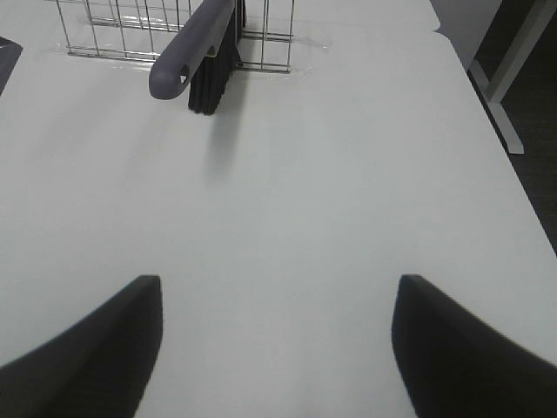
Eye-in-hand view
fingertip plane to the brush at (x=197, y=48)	30 cm
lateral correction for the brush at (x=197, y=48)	left
